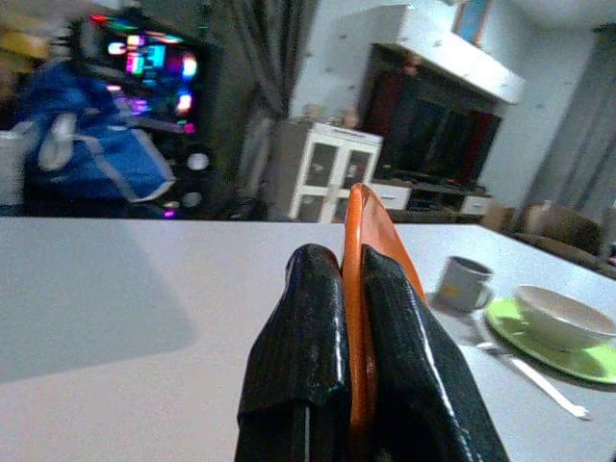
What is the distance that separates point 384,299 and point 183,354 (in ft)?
1.201

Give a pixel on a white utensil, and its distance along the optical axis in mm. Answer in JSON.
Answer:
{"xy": [544, 380], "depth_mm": 517}

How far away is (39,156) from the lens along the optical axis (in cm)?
64.7

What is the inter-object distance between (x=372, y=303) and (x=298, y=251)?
23mm

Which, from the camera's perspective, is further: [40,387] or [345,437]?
[40,387]

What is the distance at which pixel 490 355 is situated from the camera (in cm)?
54.6

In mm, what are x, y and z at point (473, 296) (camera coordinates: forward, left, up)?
(652, -269, -109)

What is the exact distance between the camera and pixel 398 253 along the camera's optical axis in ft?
0.533

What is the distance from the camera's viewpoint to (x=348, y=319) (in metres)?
0.072

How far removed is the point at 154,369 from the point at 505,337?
49.6 centimetres

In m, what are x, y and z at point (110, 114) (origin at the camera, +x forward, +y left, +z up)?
(0.775, 0.401, 0.234)

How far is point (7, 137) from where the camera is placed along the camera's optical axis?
604 mm

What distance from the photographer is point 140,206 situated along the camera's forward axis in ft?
2.664

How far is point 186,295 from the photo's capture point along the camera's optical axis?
1.635ft

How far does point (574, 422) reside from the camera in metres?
0.449

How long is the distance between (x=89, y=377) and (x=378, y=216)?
0.308 meters

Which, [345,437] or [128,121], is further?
[128,121]

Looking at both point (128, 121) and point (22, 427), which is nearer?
point (22, 427)
